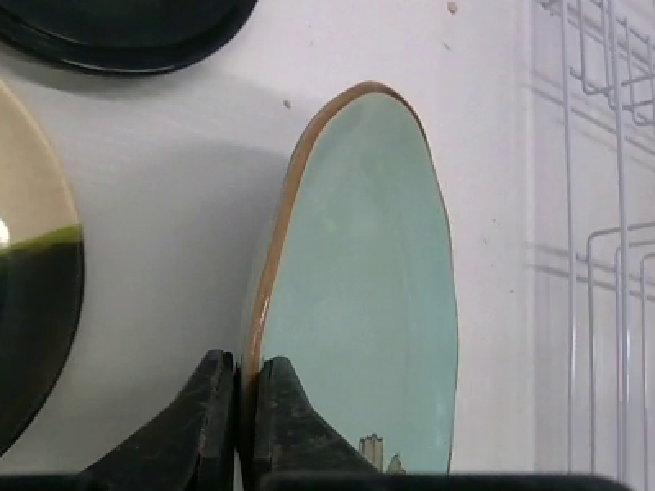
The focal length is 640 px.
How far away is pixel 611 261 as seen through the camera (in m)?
0.432

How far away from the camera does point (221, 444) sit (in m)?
0.094

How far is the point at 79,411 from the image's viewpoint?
7.84 inches

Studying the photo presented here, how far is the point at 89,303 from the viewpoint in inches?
8.16

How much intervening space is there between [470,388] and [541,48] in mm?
225

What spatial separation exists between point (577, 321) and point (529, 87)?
0.471ft

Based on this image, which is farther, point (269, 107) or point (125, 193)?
point (269, 107)

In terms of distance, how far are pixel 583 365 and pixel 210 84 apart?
10.92 inches

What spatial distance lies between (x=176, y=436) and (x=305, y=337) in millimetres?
82

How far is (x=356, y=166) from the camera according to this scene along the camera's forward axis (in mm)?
190

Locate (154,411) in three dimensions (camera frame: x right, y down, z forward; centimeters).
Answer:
(-6.0, 5.8, 21.5)

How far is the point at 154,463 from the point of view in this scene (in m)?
0.082

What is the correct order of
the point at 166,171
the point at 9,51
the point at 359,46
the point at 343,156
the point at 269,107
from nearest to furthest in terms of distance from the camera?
the point at 343,156 < the point at 9,51 < the point at 166,171 < the point at 269,107 < the point at 359,46

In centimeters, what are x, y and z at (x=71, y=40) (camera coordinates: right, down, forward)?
(-8.4, -6.7, 20.9)

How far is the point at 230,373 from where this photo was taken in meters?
0.130

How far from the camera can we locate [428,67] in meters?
0.344

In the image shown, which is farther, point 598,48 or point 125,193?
point 598,48

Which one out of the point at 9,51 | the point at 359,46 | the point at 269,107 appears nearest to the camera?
the point at 9,51

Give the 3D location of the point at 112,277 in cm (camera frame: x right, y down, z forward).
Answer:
(-7.4, 1.1, 21.4)

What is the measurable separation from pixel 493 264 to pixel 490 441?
93 mm

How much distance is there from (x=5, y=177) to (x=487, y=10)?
29.5 centimetres

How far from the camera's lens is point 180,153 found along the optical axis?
0.789 feet

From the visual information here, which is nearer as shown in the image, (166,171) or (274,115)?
(166,171)
